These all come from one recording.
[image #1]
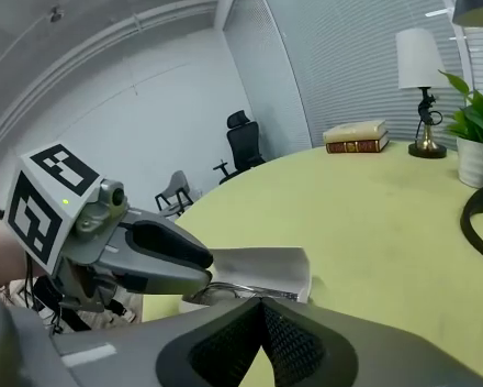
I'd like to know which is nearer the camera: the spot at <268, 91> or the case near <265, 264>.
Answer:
The case near <265, 264>
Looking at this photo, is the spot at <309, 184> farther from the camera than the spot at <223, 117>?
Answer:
No
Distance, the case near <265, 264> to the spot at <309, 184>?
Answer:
0.313 m
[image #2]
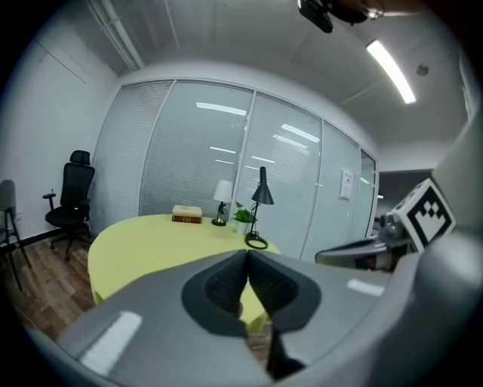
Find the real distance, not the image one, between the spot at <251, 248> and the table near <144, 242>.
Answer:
0.559 m
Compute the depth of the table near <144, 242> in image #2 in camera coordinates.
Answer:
0.399 m
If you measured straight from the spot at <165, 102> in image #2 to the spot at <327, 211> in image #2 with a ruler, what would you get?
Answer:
2.673 m
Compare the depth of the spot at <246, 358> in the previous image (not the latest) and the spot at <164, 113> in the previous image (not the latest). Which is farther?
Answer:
The spot at <164, 113> in the previous image (not the latest)
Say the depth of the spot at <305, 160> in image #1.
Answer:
0.670 m
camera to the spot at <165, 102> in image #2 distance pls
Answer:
1.027 m
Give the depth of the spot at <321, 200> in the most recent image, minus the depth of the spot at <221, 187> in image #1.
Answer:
0.695 m
